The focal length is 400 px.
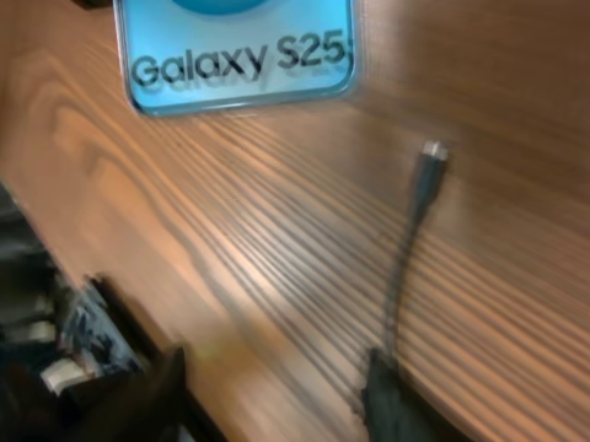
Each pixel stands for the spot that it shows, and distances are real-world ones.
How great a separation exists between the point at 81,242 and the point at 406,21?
42.1 centimetres

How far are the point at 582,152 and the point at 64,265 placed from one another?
53.4cm

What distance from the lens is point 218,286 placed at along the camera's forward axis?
31.5 centimetres

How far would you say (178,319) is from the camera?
349 mm

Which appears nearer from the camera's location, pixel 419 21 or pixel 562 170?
pixel 562 170

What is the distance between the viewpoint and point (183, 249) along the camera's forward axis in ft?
1.12

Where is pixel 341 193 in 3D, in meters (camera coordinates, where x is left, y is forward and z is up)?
(-0.028, 0.245, 0.017)

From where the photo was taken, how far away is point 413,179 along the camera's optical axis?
0.22 meters

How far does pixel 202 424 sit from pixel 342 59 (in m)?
0.32

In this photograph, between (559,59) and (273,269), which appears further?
(273,269)

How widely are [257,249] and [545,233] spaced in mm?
176

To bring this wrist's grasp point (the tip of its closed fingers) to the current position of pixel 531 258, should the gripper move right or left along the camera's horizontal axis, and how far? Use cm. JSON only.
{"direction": "right", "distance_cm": 11.2}

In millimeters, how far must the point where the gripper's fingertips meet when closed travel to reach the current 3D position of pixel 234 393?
241

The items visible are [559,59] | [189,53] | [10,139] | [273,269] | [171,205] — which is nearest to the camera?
[189,53]

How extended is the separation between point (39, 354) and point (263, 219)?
2201 millimetres

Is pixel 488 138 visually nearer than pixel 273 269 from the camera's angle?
Yes

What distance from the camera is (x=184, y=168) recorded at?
337 millimetres

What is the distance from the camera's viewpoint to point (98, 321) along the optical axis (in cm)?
38.4

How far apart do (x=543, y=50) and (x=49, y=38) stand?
56.1cm

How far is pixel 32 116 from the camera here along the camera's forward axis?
0.55 meters

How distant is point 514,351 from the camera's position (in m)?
0.19

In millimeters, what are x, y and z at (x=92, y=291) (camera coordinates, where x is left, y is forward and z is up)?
(212, 406, -74)

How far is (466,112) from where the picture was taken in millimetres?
200

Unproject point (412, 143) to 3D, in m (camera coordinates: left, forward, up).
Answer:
(-0.063, 0.217, 0.042)

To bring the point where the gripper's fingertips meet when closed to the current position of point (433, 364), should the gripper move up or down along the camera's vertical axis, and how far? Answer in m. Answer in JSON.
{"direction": "down", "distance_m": 0.041}

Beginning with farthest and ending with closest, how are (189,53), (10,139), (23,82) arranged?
(10,139) → (23,82) → (189,53)

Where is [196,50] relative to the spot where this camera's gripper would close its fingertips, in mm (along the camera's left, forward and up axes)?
(23, 17, 83)
